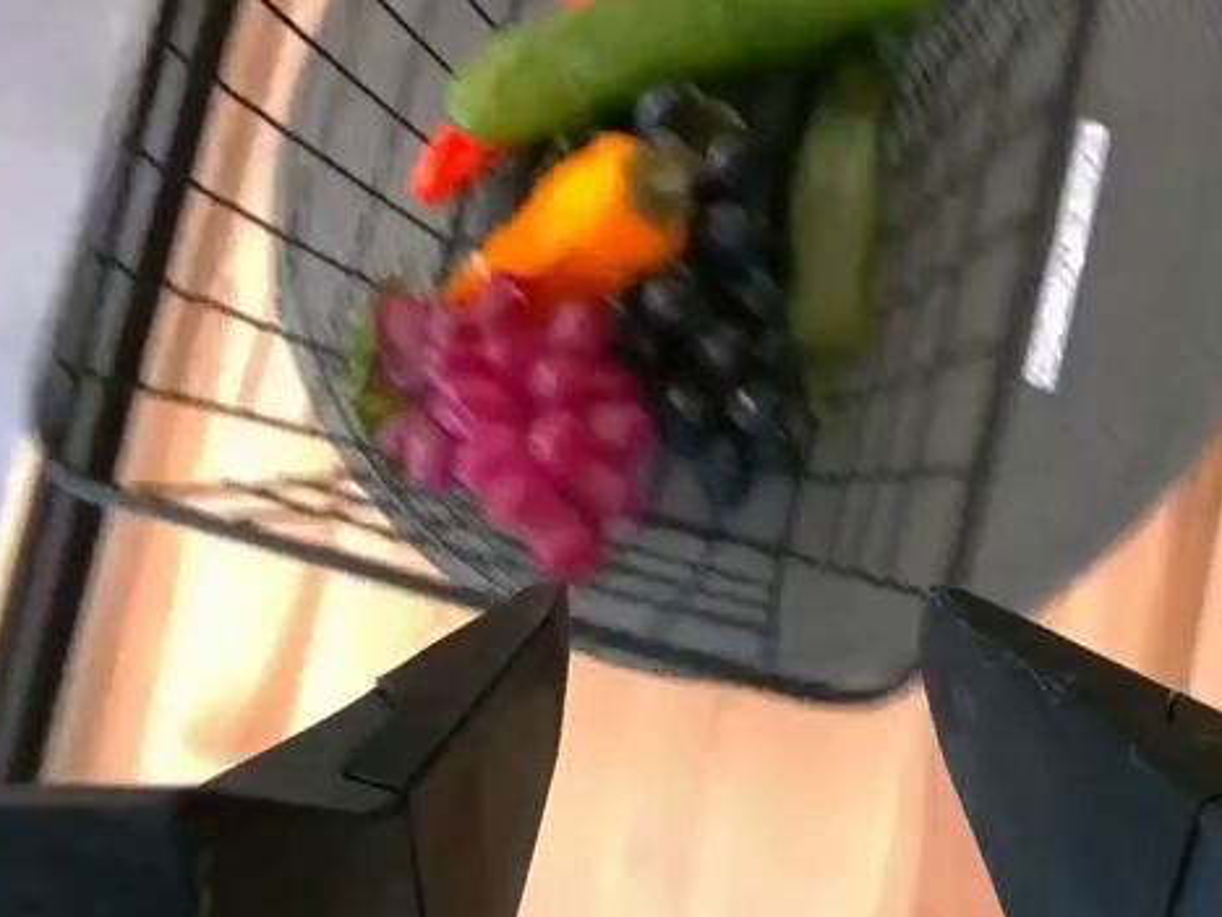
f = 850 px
- To remove the cucumber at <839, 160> from the shot by discarding one half, right or left, which half goes?
= right
- If this photo were turned upside down, would the cucumber show up to the left or right of the red pepper at <455, 160>?
= left
